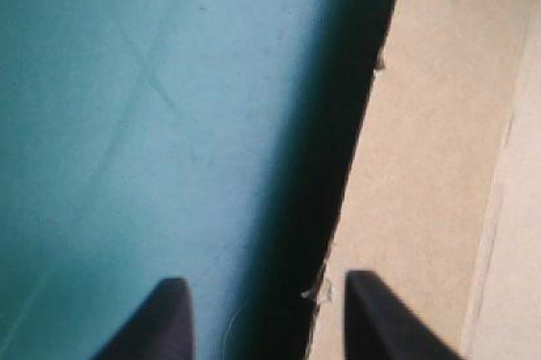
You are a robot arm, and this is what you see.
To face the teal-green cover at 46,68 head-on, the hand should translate 0.08 m to the left and 0.02 m up.
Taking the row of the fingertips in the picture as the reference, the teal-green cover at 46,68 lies above it.
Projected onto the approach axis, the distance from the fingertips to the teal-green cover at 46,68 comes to 0.12 m.
